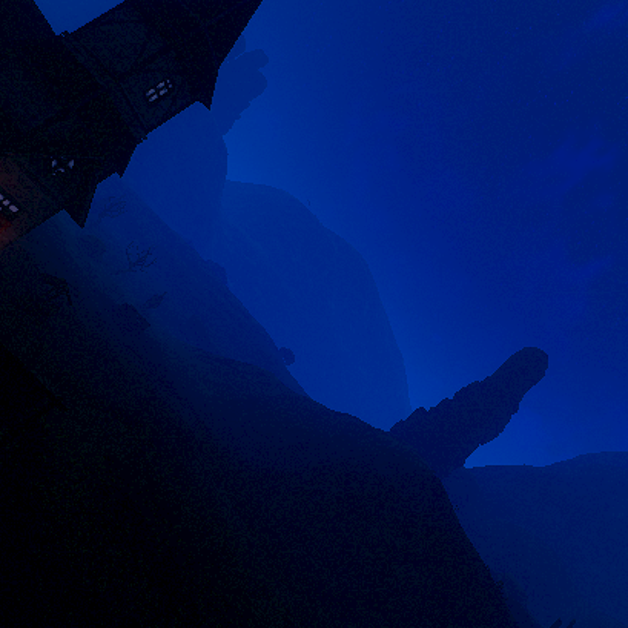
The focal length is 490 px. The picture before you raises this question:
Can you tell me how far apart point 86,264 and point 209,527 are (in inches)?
1724

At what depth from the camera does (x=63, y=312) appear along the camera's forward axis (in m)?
33.7

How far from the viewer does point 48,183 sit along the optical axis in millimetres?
24073

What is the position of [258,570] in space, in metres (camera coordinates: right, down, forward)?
(-2.79, 13.37, 24.84)

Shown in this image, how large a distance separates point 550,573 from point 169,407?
201ft

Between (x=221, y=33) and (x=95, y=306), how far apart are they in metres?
27.4

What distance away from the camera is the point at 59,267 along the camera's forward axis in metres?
42.0

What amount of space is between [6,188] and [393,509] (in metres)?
33.4

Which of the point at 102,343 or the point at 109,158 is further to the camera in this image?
the point at 102,343

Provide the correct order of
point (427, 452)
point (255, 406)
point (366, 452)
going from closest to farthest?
point (366, 452), point (255, 406), point (427, 452)

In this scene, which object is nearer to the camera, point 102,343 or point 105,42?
point 105,42

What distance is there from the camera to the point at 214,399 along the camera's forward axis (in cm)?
5778

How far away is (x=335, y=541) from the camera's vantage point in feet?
113

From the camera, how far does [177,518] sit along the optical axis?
2125 centimetres

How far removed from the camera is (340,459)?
48.4 meters

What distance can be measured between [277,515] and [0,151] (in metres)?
27.5

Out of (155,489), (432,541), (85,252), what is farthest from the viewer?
(85,252)

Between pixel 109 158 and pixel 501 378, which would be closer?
pixel 109 158

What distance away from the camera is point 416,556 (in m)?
33.3

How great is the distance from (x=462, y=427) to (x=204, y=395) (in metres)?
37.9

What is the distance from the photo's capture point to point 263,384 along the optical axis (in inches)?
2748

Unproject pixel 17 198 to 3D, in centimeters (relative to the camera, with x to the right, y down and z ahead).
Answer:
(-1248, -474, 2352)

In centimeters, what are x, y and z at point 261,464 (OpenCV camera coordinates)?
(-475, 1446, 4641)
